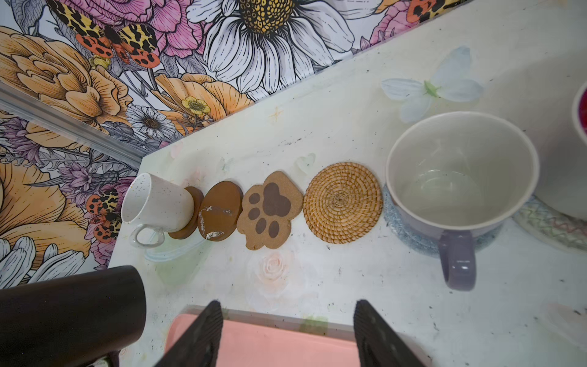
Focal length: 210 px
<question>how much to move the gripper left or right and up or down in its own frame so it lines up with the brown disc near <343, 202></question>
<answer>right 77 mm, down 45 mm</answer>
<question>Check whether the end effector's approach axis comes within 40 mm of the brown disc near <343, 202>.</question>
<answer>no</answer>
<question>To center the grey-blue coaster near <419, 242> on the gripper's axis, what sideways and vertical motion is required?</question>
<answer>right 142 mm, down 53 mm</answer>
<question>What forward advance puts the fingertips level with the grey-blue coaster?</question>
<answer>110 mm</answer>
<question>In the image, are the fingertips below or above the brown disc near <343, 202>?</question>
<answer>below</answer>
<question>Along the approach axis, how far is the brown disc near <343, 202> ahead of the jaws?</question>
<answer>178 mm</answer>
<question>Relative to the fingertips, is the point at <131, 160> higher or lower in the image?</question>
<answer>higher</answer>
